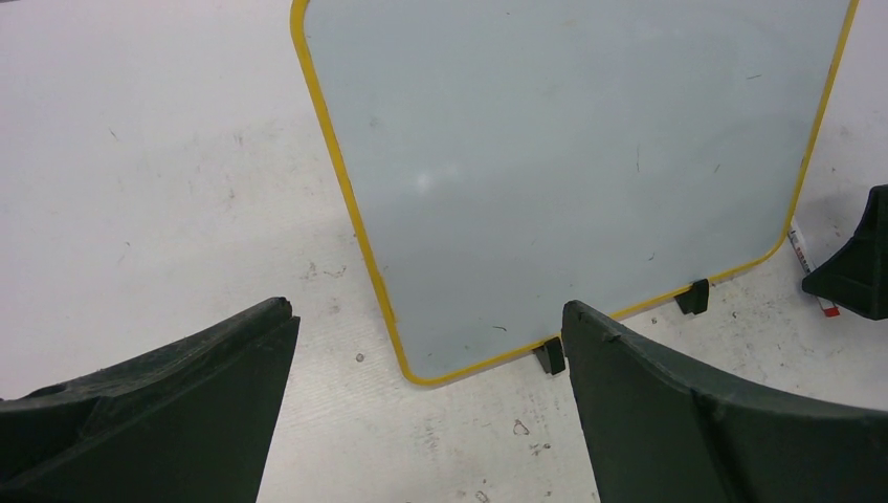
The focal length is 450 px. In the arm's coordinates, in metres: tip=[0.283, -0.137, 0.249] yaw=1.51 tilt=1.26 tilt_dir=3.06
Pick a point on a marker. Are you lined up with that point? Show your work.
Marker: at (830, 309)
Spot straight below the gripper: (413, 378)
Error right in the image ≈ 0.380 m
Error up in the image ≈ 0.070 m
Image right, in the arm's axes = (cos(yaw), sin(yaw)) = (cos(1.51), sin(1.51)) = (0.061, 0.998)
Image up, in the arm's axes = (-sin(yaw), cos(yaw)) = (-0.998, 0.061)
Move = error right × image right + error up × image up = 0.380 × (0.061, 0.998) + 0.070 × (-0.998, 0.061) = (-0.047, 0.384) m
New position = tip + move = (0.283, -0.137) + (-0.047, 0.384) = (0.236, 0.247) m
Length of the move = √((-0.047)² + 0.384²) = 0.387 m
Lined up (within 0.02 m)? 0.387 ≥ 0.02, so no
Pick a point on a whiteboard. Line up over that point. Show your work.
Whiteboard: at (572, 136)
Spot straight below the gripper: (413, 378)
Error right in the image ≈ 0.090 m
Error up in the image ≈ 0.133 m
Image right, in the arm's axes = (cos(yaw), sin(yaw)) = (cos(1.51), sin(1.51)) = (0.061, 0.998)
Image up, in the arm's axes = (-sin(yaw), cos(yaw)) = (-0.998, 0.061)
Move = error right × image right + error up × image up = 0.090 × (0.061, 0.998) + 0.133 × (-0.998, 0.061) = (-0.127, 0.098) m
New position = tip + move = (0.283, -0.137) + (-0.127, 0.098) = (0.156, -0.039) m
Length of the move = √((-0.127)² + 0.098²) = 0.160 m
Lined up already (within 0.02 m)? 0.160 ≥ 0.02, so no
